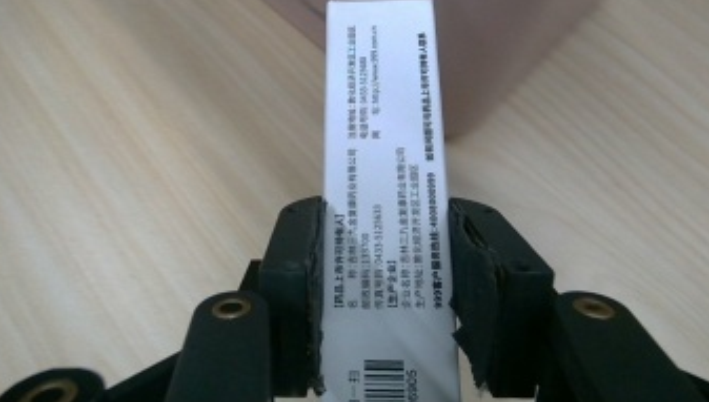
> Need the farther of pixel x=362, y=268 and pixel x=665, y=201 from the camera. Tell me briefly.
Pixel x=665, y=201, I'd say.
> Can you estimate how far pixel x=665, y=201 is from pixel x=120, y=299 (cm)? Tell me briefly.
The distance is about 25.7 cm.
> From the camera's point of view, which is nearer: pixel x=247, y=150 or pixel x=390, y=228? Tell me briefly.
Pixel x=390, y=228 is closer.
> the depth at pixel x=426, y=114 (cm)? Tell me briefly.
I'd say 9.5 cm.
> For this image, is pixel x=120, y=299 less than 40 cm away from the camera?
yes
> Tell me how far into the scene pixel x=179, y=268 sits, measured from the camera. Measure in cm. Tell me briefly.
Depth: 20.8 cm.
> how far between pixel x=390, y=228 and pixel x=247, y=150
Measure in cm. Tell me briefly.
approx 15.5 cm
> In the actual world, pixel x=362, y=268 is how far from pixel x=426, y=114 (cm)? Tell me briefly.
That's roughly 3.5 cm.
